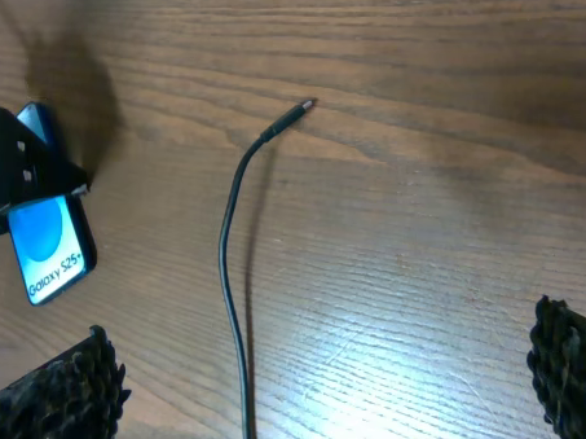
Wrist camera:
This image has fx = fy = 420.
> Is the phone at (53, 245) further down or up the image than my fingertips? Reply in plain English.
The phone at (53, 245) is further up in the image.
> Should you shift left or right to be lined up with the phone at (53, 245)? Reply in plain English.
Relative to the gripper, the phone at (53, 245) is on the left.
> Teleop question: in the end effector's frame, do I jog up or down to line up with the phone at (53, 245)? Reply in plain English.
In the end effector's frame, the vertical direction toward the phone at (53, 245) is down.
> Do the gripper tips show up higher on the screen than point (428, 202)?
No.
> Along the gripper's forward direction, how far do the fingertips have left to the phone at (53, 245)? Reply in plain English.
For the fingertips to be even with the phone at (53, 245), the arm must advance 0.205 meters.
